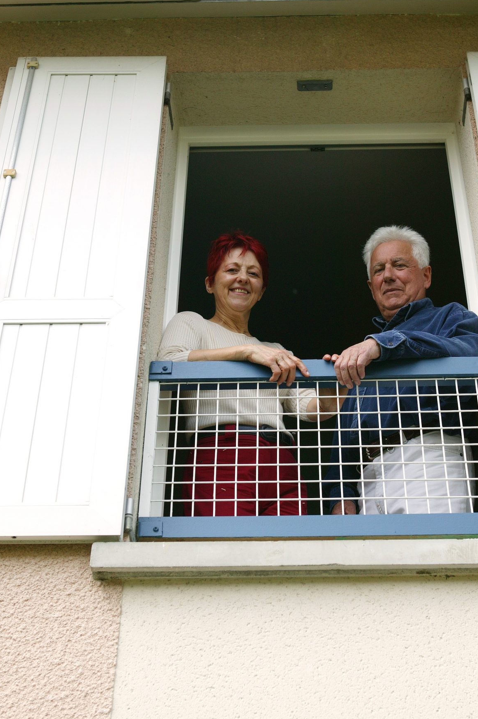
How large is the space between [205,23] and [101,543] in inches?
93.6

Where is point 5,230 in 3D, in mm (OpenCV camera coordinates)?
(-854, -475, 3126)

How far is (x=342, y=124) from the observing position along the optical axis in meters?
3.94

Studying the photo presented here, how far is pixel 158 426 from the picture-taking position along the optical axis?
298 cm

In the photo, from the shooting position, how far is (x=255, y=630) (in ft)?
7.88

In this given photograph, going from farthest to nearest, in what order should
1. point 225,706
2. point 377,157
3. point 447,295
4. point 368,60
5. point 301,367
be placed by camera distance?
1. point 447,295
2. point 377,157
3. point 368,60
4. point 301,367
5. point 225,706

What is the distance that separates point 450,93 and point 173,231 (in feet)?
4.57

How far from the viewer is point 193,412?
123 inches

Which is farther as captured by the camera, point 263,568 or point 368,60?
point 368,60

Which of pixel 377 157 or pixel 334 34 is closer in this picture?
pixel 334 34

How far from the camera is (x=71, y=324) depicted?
2.91 m

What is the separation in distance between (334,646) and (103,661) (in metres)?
0.64

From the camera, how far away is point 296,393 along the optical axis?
10.2 feet

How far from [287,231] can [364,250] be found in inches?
61.8

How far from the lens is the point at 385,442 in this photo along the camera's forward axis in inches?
119

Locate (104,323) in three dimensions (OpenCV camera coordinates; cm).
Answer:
(-46, -12, 290)

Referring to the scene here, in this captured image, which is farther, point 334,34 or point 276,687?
point 334,34

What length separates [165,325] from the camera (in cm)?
339

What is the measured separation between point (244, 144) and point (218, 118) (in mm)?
169

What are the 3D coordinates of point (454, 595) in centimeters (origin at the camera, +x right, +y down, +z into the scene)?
(62, 68, 242)

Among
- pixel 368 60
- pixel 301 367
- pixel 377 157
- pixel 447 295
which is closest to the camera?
pixel 301 367

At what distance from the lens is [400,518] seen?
261cm

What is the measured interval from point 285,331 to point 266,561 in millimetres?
3807
